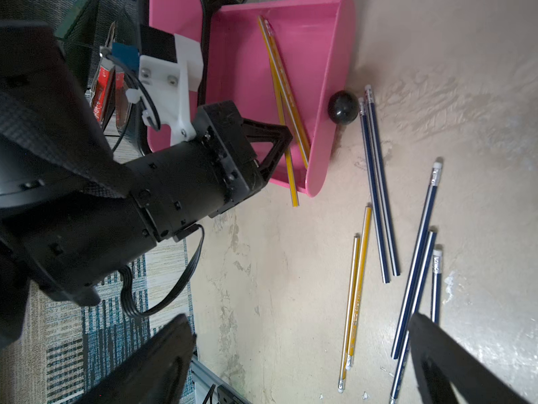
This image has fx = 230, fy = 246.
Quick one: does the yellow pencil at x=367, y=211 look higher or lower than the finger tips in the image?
The yellow pencil at x=367, y=211 is higher in the image.
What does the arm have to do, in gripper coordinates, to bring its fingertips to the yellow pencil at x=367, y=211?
Move the gripper 75 millimeters right, 37 millimeters down and 162 millimeters forward.
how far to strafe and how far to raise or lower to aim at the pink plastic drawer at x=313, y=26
Move 14 millimeters right and 138 millimeters up.
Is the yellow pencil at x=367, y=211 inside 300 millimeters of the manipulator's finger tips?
yes
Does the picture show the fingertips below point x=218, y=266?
Yes.
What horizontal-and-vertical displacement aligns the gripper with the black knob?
Just 39 millimeters right and 67 millimeters up.
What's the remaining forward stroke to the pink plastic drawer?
Still 253 millimeters.
